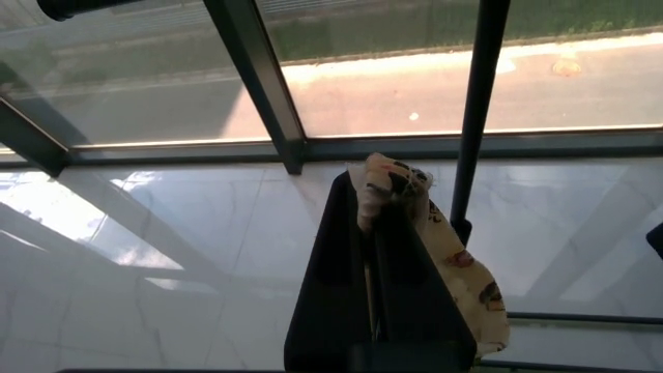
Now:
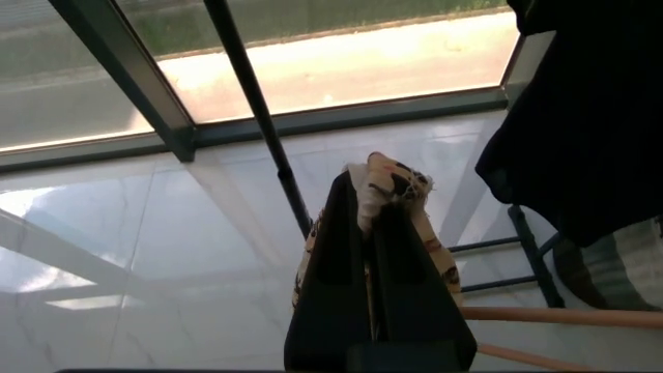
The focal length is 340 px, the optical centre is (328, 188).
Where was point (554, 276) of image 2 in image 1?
out of view
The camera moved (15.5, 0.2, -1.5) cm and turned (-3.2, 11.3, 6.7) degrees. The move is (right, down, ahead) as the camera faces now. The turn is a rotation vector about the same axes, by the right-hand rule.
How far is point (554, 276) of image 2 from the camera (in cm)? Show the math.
In image 1: out of view, so can't triangulate
Depth by eye ~ 111.5 cm
